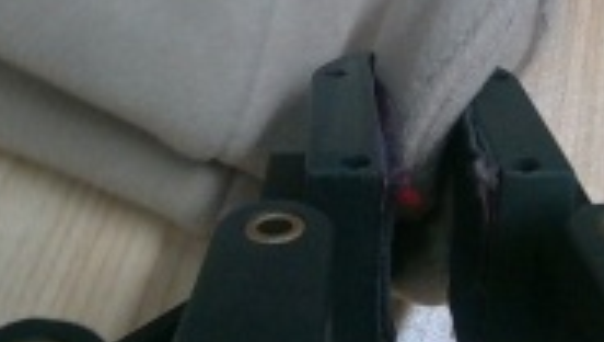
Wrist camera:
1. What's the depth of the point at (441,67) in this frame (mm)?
It's about 94 millimetres away.
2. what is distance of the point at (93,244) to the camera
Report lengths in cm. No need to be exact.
Approximately 11 centimetres.
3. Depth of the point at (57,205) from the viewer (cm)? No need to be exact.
10 centimetres, roughly.
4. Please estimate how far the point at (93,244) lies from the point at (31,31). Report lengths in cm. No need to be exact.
They're about 3 centimetres apart.
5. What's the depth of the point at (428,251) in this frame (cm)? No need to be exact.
10 centimetres.
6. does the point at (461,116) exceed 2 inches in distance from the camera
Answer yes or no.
Yes
